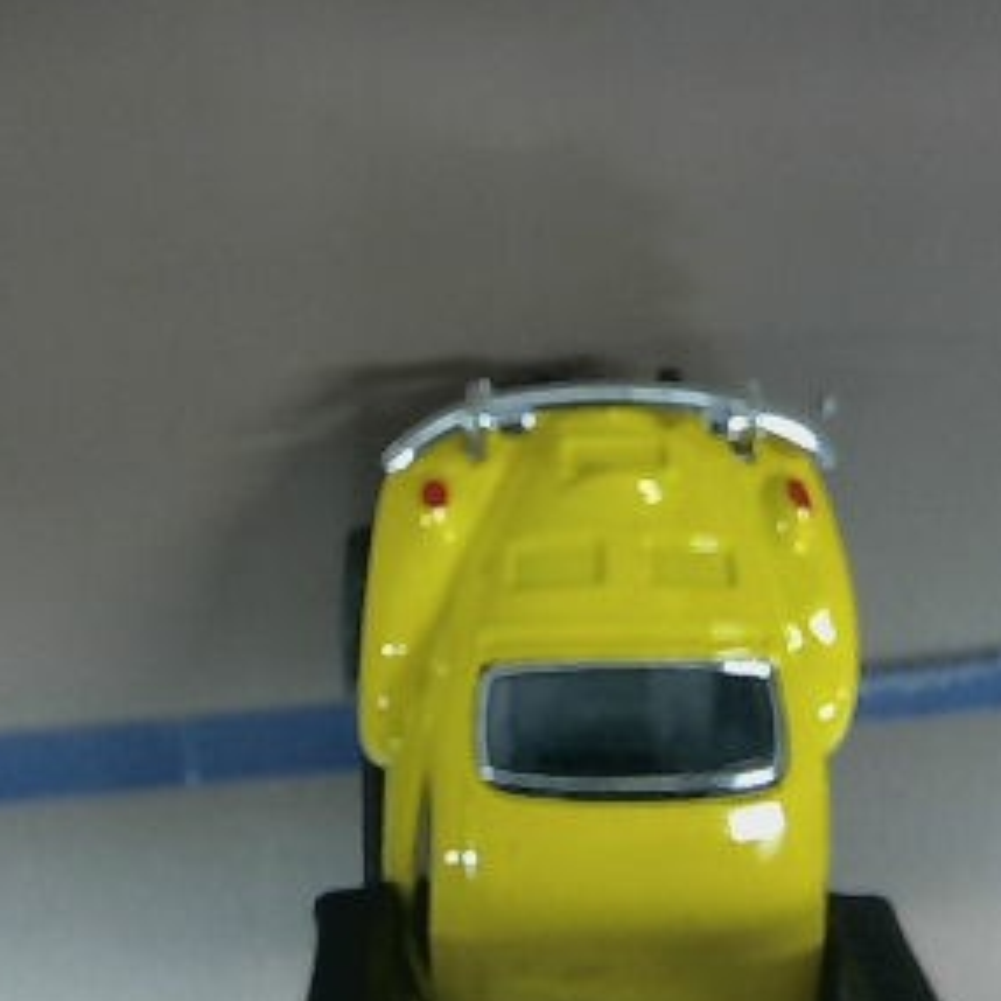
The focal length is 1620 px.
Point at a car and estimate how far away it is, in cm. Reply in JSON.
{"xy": [610, 649], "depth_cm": 14.4}
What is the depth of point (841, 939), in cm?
14.3
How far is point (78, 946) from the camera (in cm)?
20.9
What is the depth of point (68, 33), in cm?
14.9
